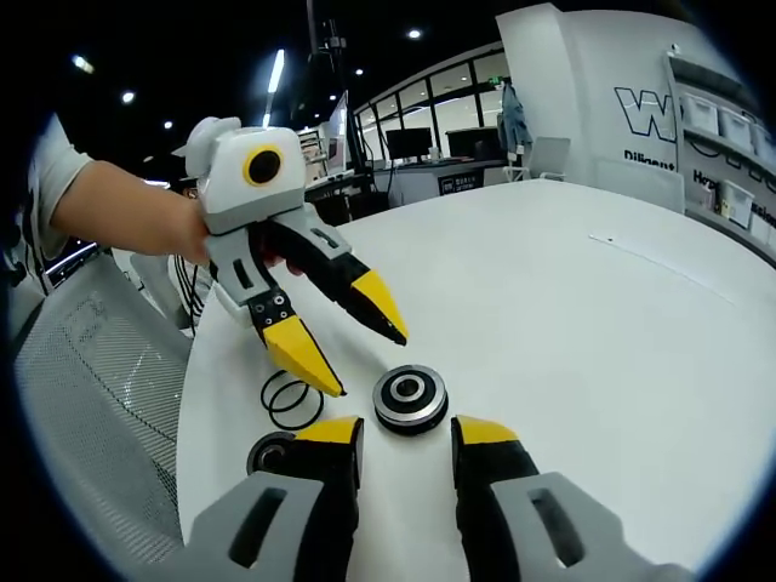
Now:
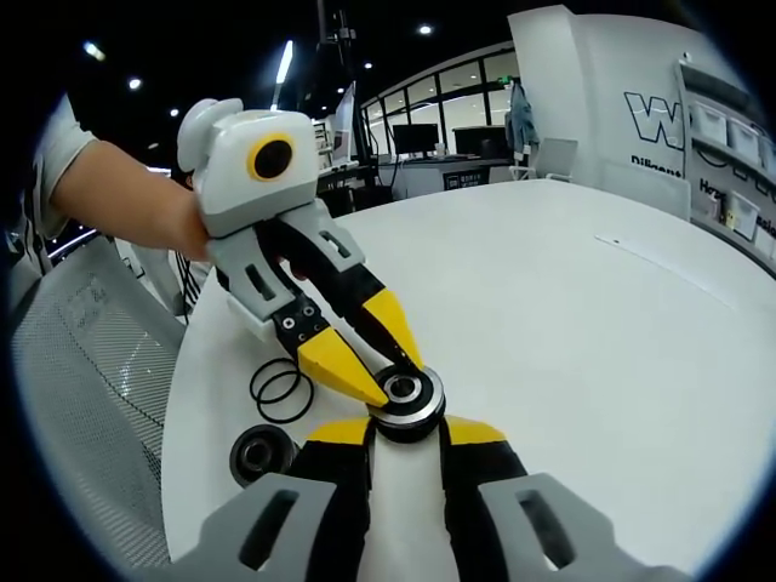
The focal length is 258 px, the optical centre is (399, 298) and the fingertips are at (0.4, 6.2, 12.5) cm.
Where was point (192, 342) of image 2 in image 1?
[199, 353]
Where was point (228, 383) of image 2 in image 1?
[238, 393]
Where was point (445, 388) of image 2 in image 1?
[446, 386]
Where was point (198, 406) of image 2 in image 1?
[209, 416]
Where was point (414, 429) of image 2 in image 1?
[418, 426]
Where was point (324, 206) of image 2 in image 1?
[313, 208]
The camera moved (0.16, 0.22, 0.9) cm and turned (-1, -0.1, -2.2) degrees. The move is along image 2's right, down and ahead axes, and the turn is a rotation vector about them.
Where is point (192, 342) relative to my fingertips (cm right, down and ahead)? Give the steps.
In image 1: (199, 353)
Lens distortion: too large to triangulate
Estimated depth ≈ 22.2 cm
Right of the camera ≈ -23.8 cm
Down from the camera ≈ 5.0 cm
Offset = (right, down, depth) - fingertips = (-23.8, 5.0, 22.2) - (0.4, 6.2, 12.5) = (-24.2, -1.2, 9.7) cm
Would the fingertips close on that exact spot? no
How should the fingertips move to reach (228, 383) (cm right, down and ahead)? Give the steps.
In image 1: (238, 393)
Lens distortion: too large to triangulate
Estimated depth ≈ 16.7 cm
Right of the camera ≈ -13.8 cm
Down from the camera ≈ 6.9 cm
Offset = (right, down, depth) - fingertips = (-13.8, 6.9, 16.7) - (0.4, 6.2, 12.5) = (-14.2, 0.7, 4.2) cm
Would the fingertips close on that exact spot? no
